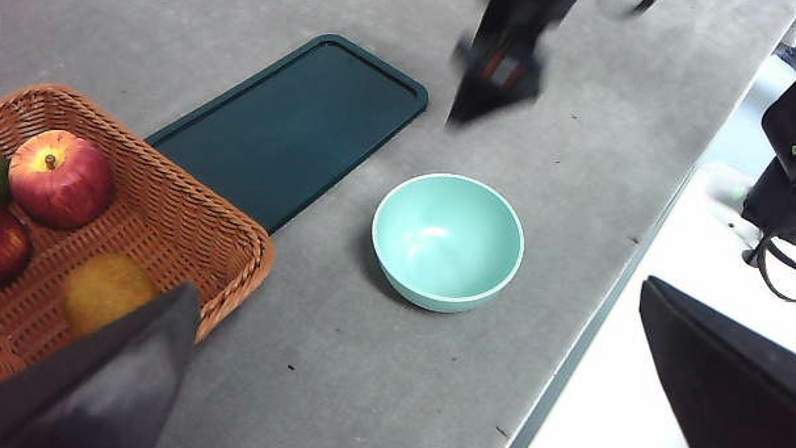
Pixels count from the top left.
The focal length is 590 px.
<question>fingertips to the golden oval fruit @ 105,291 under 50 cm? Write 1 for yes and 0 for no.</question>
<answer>1</answer>
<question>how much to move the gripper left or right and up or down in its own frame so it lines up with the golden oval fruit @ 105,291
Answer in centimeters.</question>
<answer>left by 21.7, then down by 16.0</answer>
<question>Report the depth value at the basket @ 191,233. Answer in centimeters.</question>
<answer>47.7</answer>
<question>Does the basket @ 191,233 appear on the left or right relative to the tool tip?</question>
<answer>left</answer>
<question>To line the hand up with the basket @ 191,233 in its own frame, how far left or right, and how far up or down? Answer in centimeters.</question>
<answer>left by 18.5, then down by 15.6</answer>
